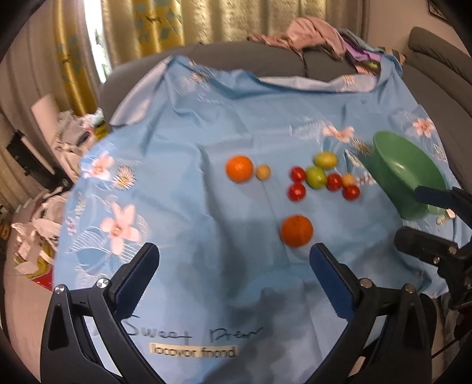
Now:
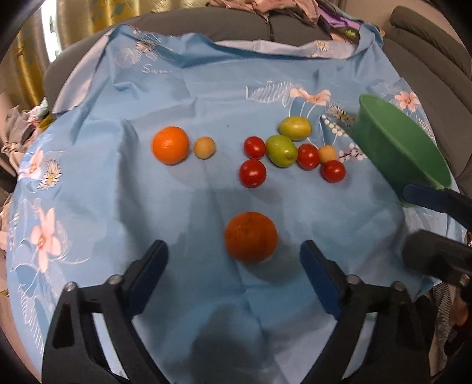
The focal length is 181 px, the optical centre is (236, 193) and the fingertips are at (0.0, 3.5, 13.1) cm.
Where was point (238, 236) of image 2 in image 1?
[290, 228]
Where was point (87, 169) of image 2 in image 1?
[165, 179]
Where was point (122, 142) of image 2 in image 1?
[202, 162]
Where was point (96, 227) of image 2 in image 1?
[180, 222]
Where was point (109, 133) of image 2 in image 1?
[184, 153]
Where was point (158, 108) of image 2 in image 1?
[226, 139]
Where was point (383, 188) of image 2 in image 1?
[387, 204]
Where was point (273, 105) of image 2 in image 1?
[310, 141]
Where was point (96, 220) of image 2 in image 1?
[180, 218]
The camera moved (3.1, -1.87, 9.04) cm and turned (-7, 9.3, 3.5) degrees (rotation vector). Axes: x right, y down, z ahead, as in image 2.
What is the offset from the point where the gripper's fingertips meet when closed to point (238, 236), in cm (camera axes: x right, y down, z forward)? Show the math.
Same point in image 1: (290, 228)
Lens distortion: too large to triangulate
Estimated depth ≈ 12.9 cm
Right of the camera = (x - centre x) × depth / focal length = (238 - 236) × 12.9 / 181 = 0.1 cm
Down from the camera = (y - centre y) × depth / focal length = (236 - 193) × 12.9 / 181 = 3.1 cm
From the fingertips = (right, down, depth) - fingertips = (0.1, 3.1, 12.9) - (0.0, 3.5, 13.1) = (0.1, -0.4, -0.2) cm
Would the fingertips close on that exact spot? yes
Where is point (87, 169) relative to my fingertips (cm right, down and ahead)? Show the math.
Same point in image 1: (165, 179)
Lens distortion: too large to triangulate
Estimated depth ≈ 18.2 cm
Right of the camera ≈ -20.3 cm
Down from the camera ≈ -3.2 cm
From the fingertips = (right, down, depth) - fingertips = (-20.3, -3.2, 18.2) - (0.0, 3.5, 13.1) = (-20.3, -6.7, 5.1) cm
Would the fingertips close on that exact spot? no
